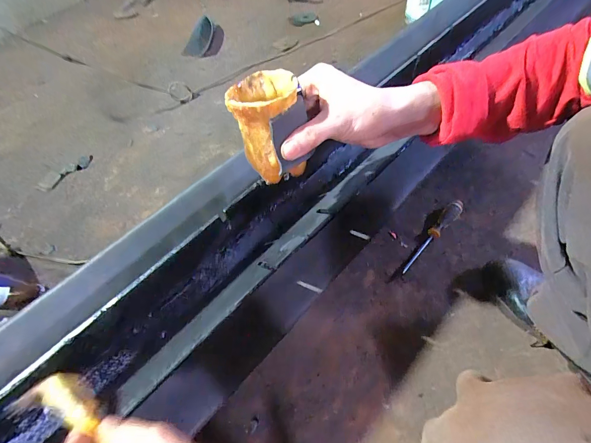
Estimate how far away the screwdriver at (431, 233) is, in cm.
67.6
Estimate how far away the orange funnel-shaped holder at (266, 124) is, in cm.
28.0
